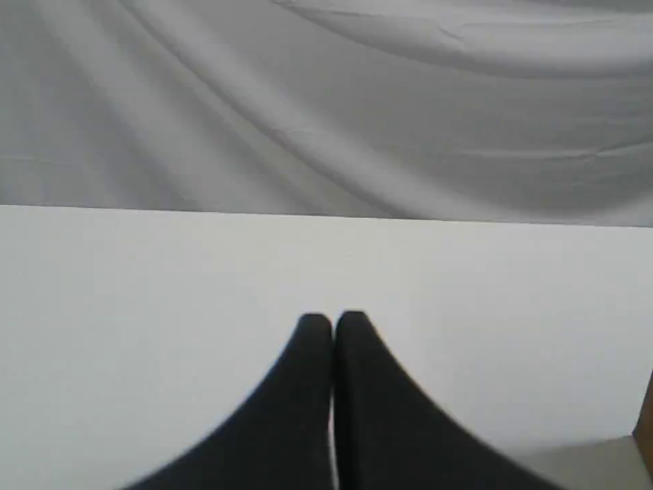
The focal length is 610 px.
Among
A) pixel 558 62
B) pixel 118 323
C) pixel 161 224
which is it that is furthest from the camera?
pixel 558 62

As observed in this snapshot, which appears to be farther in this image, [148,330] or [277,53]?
[277,53]

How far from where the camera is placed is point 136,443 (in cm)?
40.2

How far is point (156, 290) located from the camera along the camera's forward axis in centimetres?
56.8

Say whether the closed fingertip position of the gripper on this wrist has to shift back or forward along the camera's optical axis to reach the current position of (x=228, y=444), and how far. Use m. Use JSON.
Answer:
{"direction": "back", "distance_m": 0.051}

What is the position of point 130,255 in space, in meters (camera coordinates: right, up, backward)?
(-0.200, -0.010, -0.627)

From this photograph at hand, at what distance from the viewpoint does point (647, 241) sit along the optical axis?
27.07 inches

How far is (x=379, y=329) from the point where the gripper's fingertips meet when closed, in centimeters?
40.3

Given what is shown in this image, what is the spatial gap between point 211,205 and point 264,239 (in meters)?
0.70

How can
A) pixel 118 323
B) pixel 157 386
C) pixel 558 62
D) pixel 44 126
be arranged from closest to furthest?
pixel 157 386 < pixel 118 323 < pixel 558 62 < pixel 44 126

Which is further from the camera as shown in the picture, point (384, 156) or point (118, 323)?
point (384, 156)

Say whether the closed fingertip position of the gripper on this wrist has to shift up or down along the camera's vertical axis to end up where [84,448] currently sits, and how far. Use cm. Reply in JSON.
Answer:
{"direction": "down", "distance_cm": 10.5}

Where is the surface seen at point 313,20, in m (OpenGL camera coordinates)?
(-0.023, 0.412, -1.103)

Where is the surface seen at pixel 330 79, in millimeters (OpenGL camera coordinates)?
(8, 317, -1161)

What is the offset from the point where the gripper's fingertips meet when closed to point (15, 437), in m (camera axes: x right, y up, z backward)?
(-0.200, -0.101, -0.280)

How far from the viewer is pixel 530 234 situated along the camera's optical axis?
2.292 feet

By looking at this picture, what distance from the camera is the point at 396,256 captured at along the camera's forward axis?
0.64m

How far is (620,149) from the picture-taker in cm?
120.5

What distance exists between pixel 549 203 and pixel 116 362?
3.422 feet

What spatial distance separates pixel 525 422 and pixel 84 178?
114.5cm

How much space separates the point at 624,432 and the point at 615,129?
35.55 inches

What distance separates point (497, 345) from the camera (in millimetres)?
506

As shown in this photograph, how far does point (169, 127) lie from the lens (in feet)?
4.10

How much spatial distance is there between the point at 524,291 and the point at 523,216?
2.531ft

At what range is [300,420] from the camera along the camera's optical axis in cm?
7.8

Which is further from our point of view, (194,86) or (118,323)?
(194,86)
